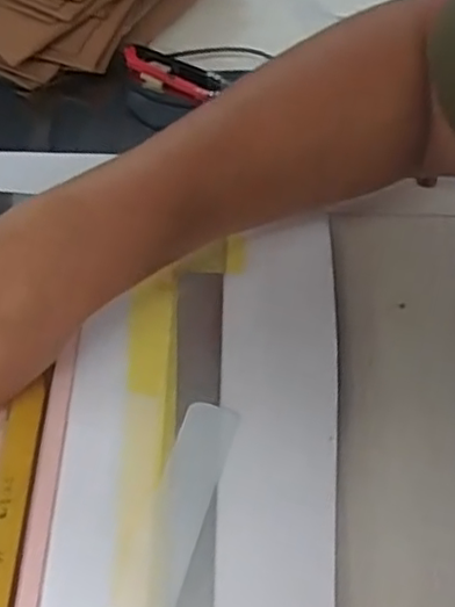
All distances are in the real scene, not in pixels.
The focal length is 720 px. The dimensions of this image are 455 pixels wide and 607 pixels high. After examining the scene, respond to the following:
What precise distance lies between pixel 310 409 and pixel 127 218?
0.131 meters

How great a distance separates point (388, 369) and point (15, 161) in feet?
0.800

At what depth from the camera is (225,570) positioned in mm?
312

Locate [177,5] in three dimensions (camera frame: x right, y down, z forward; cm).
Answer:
(-3.8, -21.5, 51.5)

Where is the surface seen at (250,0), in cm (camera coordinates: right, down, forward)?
(1.5, -22.3, 53.1)

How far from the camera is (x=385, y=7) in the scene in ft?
1.206

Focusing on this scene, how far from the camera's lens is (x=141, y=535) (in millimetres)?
312

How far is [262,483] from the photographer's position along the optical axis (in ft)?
1.090

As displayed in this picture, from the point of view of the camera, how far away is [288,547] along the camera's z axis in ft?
1.054

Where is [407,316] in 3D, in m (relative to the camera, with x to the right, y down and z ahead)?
(0.093, 0.007, 0.391)

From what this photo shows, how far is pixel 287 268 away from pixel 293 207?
4.8 cm

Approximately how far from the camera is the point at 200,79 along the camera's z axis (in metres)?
0.448

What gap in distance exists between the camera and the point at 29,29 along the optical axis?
0.448 m

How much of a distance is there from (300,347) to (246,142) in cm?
10.9

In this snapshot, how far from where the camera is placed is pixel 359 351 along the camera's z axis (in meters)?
0.380

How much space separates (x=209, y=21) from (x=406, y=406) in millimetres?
310

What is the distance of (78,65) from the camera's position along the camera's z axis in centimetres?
44.5
